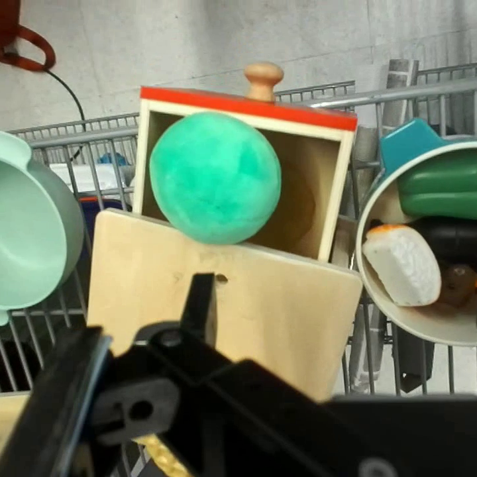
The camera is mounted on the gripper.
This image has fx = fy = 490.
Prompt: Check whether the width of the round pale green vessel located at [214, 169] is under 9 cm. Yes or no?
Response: yes

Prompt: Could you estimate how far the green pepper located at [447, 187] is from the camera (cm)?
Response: The depth of the green pepper located at [447, 187] is 29.3 cm.

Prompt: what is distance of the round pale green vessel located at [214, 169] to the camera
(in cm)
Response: The round pale green vessel located at [214, 169] appears at a camera distance of 21.8 cm.

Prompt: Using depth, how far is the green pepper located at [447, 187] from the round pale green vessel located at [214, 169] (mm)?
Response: The green pepper located at [447, 187] and the round pale green vessel located at [214, 169] are 152 mm apart.

